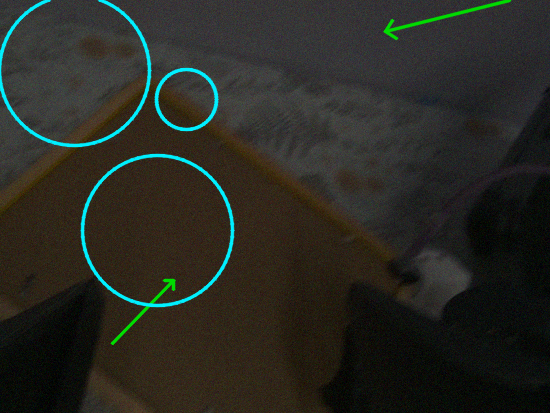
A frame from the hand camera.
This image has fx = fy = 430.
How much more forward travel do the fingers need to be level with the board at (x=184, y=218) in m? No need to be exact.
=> 0.25 m.
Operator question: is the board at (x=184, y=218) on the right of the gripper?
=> No.
